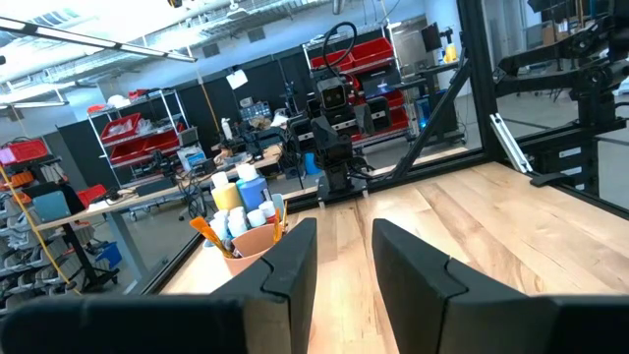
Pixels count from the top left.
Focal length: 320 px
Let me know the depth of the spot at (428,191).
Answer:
0.679 metres.
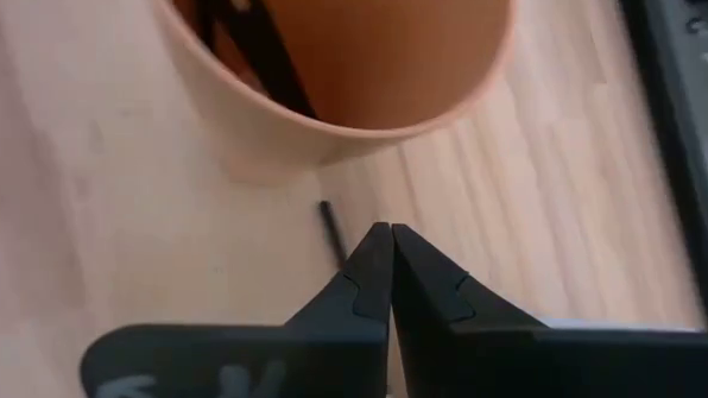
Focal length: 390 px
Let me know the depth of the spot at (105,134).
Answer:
0.167 metres.
